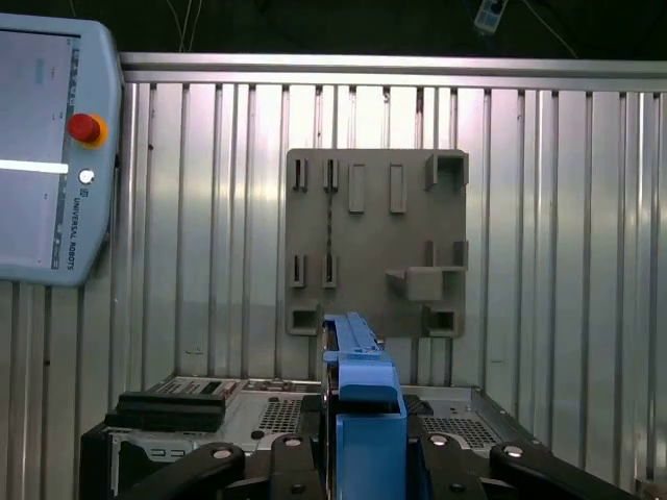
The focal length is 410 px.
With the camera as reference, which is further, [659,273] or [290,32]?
[290,32]

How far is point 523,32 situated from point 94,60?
4.328 feet

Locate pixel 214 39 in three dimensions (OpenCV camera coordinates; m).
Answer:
(-0.386, -0.713, 1.344)

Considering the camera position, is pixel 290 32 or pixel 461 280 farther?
pixel 290 32

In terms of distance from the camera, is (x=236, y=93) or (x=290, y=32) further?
(x=290, y=32)

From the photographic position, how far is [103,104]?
0.448 meters

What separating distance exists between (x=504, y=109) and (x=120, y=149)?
0.459 meters

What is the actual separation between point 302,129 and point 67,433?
1.514 feet

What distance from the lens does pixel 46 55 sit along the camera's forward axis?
17.98 inches

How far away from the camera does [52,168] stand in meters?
0.456

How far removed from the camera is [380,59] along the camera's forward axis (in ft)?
1.598

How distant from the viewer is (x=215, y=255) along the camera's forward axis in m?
0.490

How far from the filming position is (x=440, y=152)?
1.441 ft

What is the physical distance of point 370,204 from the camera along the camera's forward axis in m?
0.475

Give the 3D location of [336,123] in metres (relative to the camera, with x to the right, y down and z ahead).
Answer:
(0.005, -0.157, 0.489)

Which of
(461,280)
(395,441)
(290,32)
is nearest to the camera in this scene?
(395,441)

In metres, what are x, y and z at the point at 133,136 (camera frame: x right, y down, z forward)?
(-0.237, -0.143, 0.491)

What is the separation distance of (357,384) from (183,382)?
0.382 metres

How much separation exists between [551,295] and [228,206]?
393 millimetres

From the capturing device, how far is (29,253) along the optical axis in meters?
0.459

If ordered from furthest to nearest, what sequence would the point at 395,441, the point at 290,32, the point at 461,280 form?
the point at 290,32 → the point at 461,280 → the point at 395,441

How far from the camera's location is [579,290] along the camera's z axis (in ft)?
1.571

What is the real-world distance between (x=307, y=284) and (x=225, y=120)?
0.716 feet
